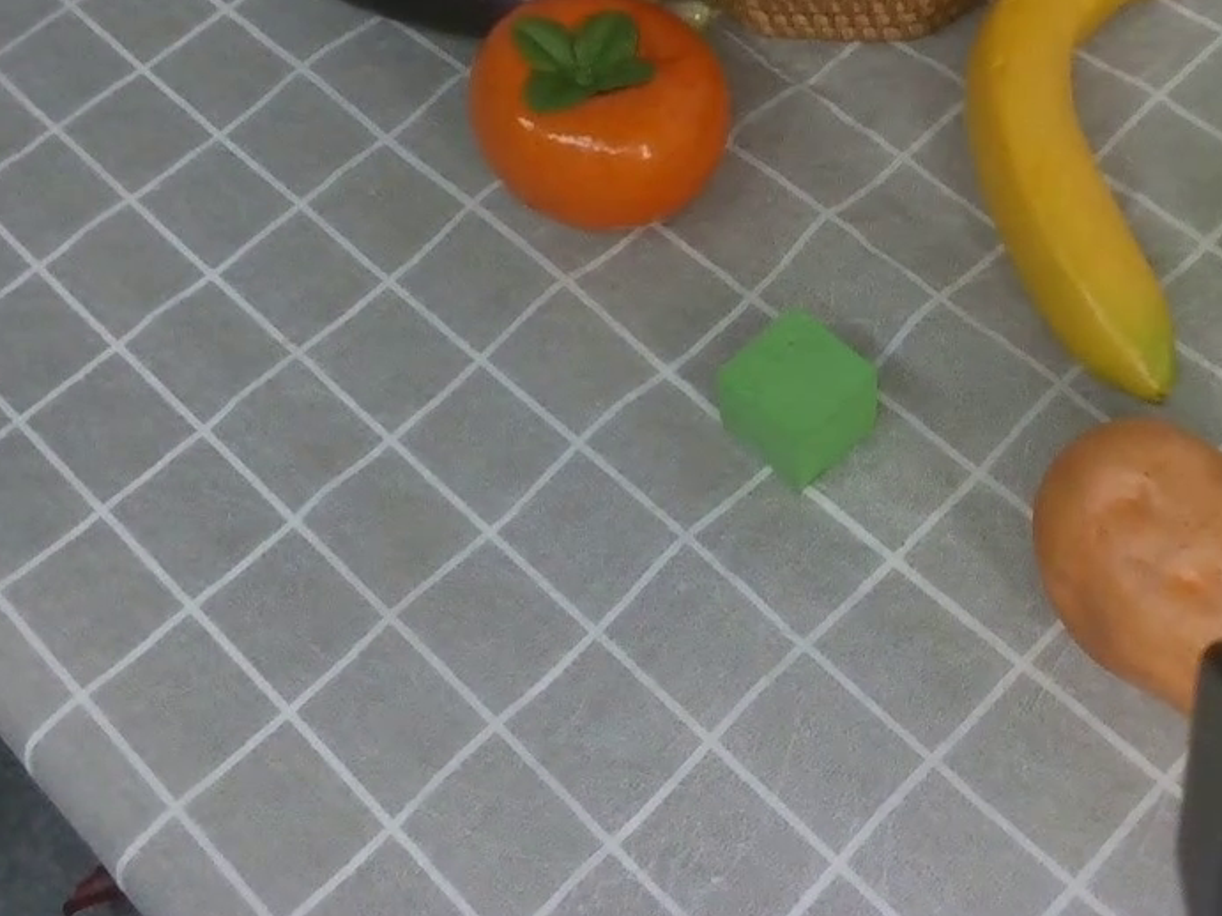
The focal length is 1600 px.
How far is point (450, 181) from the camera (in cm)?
56.6
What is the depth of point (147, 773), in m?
0.465
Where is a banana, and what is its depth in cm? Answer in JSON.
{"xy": [1083, 269], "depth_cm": 49.2}
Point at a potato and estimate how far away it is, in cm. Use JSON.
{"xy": [1178, 543], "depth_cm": 41.4}
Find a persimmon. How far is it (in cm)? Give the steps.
Position in the image: (596, 89)
Edge pixels: (471, 109), (729, 109)
Size in the image = 729 - 471 = 258 px
Actual size ≈ 8.4 cm
Depth = focal length × actual size / size in the image = 1600 × 8.4 / 258 = 52.1 cm
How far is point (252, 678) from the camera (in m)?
0.477
